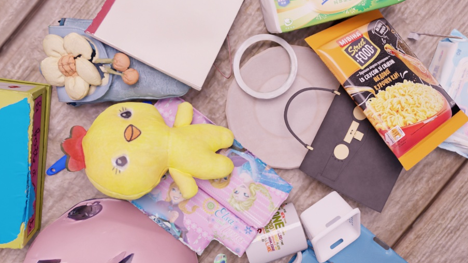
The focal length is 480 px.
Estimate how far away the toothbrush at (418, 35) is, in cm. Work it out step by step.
Opposite edges: (408, 34), (463, 39)
Physical size across the view ~ 7.7 cm
Apparent size = sqrt((463 - 408)**2 + (39 - 34)**2) = 55 px
Depth = focal length * physical size / apparent size = 480 * 7.7 / 55 = 67.2 cm
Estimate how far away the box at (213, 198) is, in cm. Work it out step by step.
Opposite edges: (154, 104), (283, 202)
Physical size across the view ~ 22.9 cm
Apparent size = sqrt((283 - 154)**2 + (202 - 104)**2) = 162 px
Depth = focal length * physical size / apparent size = 480 * 22.9 / 162 = 67.9 cm
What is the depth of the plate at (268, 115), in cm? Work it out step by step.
Opposite edges: (308, 47), (254, 155)
Physical size across the view ~ 18.4 cm
Apparent size = sqrt((308 - 254)**2 + (155 - 47)**2) = 121 px
Depth = focal length * physical size / apparent size = 480 * 18.4 / 121 = 73.0 cm
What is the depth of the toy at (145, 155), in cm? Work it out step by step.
Opposite edges: (61, 144), (232, 144)
Physical size across the view ~ 22.2 cm
Apparent size = 232 - 61 = 171 px
Depth = focal length * physical size / apparent size = 480 * 22.2 / 171 = 62.3 cm
